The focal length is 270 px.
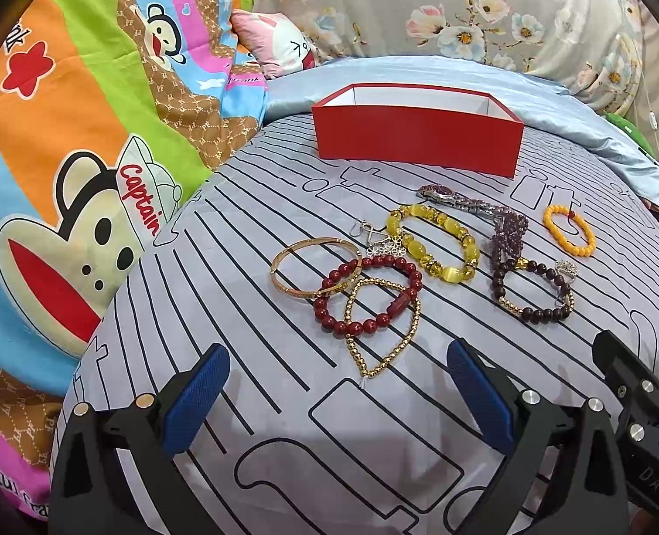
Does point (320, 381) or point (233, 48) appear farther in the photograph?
point (233, 48)

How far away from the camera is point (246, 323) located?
0.516ft

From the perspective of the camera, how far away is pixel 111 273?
189 millimetres

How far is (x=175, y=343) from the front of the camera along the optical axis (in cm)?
15.0

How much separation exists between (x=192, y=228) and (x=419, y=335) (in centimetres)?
21.6

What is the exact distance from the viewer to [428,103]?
1.144ft

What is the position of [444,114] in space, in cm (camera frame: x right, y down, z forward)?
(11.1, -14.8, 21.3)

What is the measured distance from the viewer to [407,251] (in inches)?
7.13

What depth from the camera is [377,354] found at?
5.26 inches

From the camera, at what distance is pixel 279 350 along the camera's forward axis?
0.143m

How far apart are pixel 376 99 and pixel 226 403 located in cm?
45.0

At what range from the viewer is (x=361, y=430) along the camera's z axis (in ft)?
0.352

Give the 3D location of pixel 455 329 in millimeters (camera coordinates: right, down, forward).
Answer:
(70, 35, 135)

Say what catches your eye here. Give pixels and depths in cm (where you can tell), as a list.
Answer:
- orange bead bracelet [563,238]
- silver watch [441,195]: 21.0 cm
- pink pillow [279,47]: 72.3 cm
- red bead bracelet [336,319]
- gold bangle [292,254]
- open red box [417,132]: 23.7 cm

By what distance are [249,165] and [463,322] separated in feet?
0.969

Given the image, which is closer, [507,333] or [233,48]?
[507,333]

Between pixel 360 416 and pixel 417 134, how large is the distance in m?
0.253

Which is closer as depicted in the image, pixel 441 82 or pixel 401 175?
pixel 401 175
